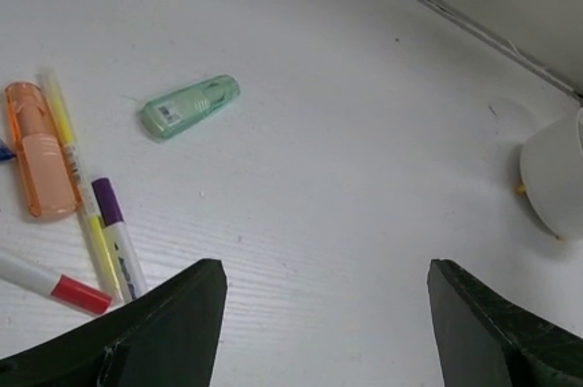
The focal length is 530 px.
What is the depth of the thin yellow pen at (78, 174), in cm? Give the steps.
Actual size: about 15.0 cm
Edges: (47, 69), (114, 296)
Size in the image = sqrt((114 - 47)^2 + (296 - 69)^2) = 237 px
Depth = focal length * actual size / size in the image = 530 * 15.0 / 237 = 33.5 cm
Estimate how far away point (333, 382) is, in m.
0.382
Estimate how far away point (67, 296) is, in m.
0.288
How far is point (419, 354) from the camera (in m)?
0.445
